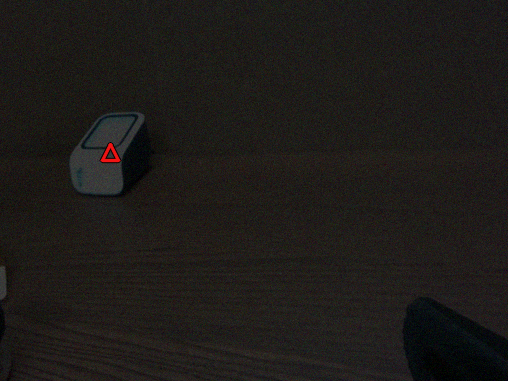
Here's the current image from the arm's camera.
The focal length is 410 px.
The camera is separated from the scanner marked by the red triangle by 57.6 centimetres.
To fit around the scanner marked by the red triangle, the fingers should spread 12.0 centimetres.
